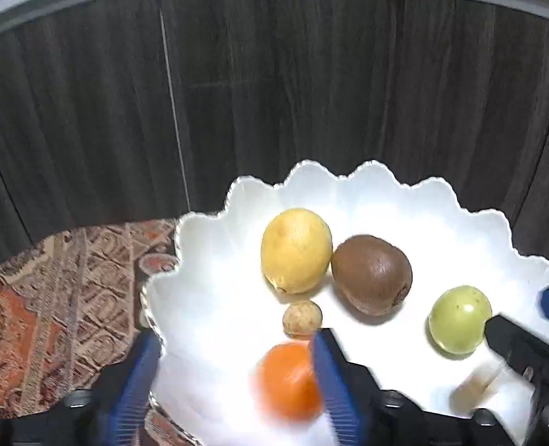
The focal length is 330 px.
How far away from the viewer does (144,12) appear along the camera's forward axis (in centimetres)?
44.6

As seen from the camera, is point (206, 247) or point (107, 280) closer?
point (206, 247)

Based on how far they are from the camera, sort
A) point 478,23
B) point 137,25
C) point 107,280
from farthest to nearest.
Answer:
point 137,25
point 478,23
point 107,280

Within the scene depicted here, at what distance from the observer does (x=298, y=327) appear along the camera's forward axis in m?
0.209

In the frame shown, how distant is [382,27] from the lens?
55.9 centimetres

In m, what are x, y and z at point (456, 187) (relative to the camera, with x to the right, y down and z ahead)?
(0.307, -0.065, 0.499)

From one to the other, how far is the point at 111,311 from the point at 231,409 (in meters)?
0.134

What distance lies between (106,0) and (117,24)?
5.1 centimetres

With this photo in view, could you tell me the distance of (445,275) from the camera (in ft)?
0.824

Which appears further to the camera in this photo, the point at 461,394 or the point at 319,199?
the point at 319,199

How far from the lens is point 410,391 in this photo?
0.613 ft

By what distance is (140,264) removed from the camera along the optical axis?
0.278 metres

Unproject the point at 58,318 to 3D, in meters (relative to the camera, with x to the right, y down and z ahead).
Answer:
(-0.176, 0.077, 0.224)

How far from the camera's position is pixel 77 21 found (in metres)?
0.416

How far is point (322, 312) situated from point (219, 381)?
0.274ft

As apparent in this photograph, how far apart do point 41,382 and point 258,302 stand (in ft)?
0.575

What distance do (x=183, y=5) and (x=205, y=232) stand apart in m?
0.449

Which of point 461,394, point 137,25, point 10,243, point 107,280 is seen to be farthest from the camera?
point 10,243

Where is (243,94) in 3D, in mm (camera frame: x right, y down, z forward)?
(-52, -239, 585)

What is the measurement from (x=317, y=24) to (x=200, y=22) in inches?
8.29

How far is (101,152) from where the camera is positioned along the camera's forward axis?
22.54 inches

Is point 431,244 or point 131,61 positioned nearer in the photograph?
point 431,244

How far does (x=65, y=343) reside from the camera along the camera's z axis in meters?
0.205
